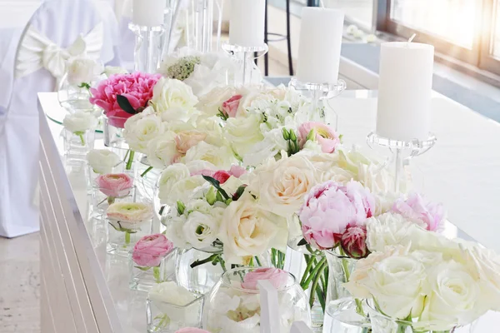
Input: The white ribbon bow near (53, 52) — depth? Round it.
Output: I'd say 3.8 m.
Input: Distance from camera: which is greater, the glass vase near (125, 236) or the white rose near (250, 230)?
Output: The glass vase is farther.
